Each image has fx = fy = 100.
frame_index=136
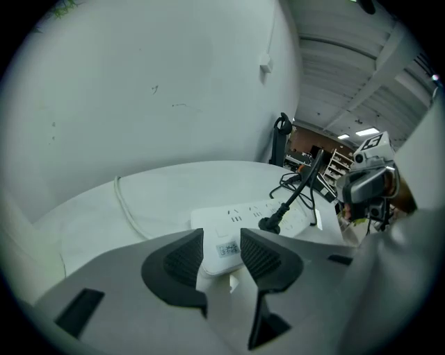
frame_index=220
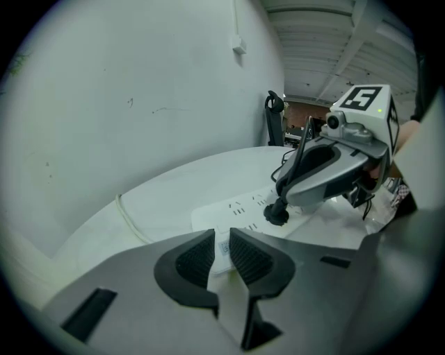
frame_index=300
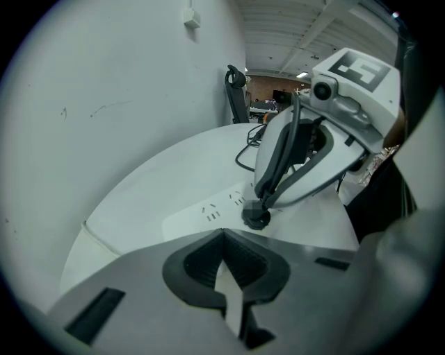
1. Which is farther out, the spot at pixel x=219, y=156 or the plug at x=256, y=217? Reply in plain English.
Out of the spot at pixel x=219, y=156 and the plug at x=256, y=217, the one further from the camera is the spot at pixel x=219, y=156.
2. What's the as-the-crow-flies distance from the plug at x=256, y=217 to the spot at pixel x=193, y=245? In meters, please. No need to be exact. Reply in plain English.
The plug at x=256, y=217 and the spot at pixel x=193, y=245 sit about 0.07m from each other.
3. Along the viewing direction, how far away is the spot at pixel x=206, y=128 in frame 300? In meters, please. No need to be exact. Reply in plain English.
The range from the camera to the spot at pixel x=206, y=128 in frame 300 is 0.67m.
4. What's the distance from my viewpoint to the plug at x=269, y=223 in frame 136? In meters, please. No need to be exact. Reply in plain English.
The plug at x=269, y=223 in frame 136 lies at roughly 0.13m from the camera.
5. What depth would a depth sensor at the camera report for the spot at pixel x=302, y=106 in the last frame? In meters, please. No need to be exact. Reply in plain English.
Looking through the camera, the spot at pixel x=302, y=106 in the last frame is about 0.09m away.
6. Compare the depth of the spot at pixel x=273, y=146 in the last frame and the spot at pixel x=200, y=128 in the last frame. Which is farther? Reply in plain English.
Between the spot at pixel x=200, y=128 in the last frame and the spot at pixel x=273, y=146 in the last frame, the one that lies farther from the camera is the spot at pixel x=200, y=128 in the last frame.
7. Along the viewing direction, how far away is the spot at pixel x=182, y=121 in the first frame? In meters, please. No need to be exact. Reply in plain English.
Seen from the camera, the spot at pixel x=182, y=121 in the first frame lies at a depth of 0.29m.
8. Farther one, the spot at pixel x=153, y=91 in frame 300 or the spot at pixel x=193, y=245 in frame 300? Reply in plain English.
As for the spot at pixel x=153, y=91 in frame 300 and the spot at pixel x=193, y=245 in frame 300, the farther away is the spot at pixel x=153, y=91 in frame 300.
